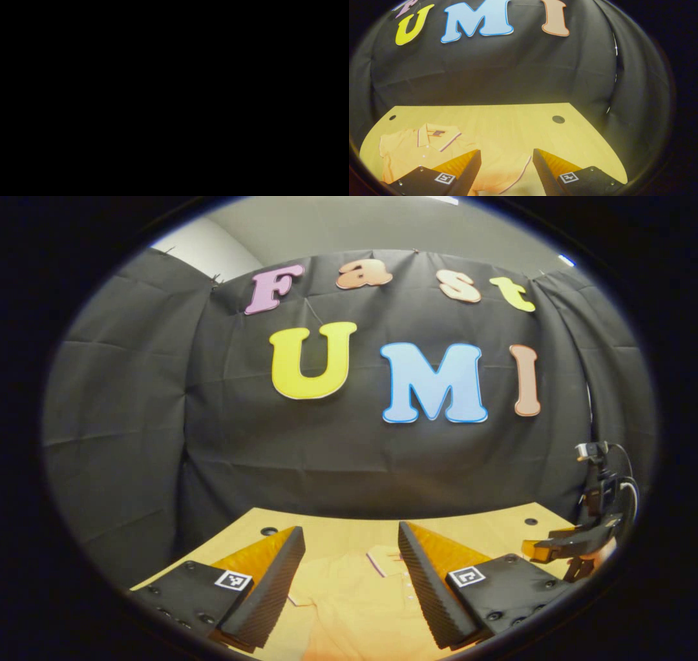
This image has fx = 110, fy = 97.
Tell me how far into the scene the spot at column 559, row 150 sits, measured from the camera.
276 mm
Please report the distance between the lens and the striped collar at column 422, row 138.
220 mm
Tell me the distance from the viewpoint to the pale wooden counter at column 506, row 125.
366 mm
The spot at column 576, row 151 or the black cloth booth wall at column 493, row 68, which one's closer?
The spot at column 576, row 151
What's the camera's distance to the spot at column 511, row 165?
221 mm
Is distance camera to the spot at column 474, row 57 smaller than 300 mm?
No
Depth estimate for the spot at column 493, row 137, please.
305 mm
If I'm looking through this camera, how far away is the spot at column 565, row 139?
318 mm
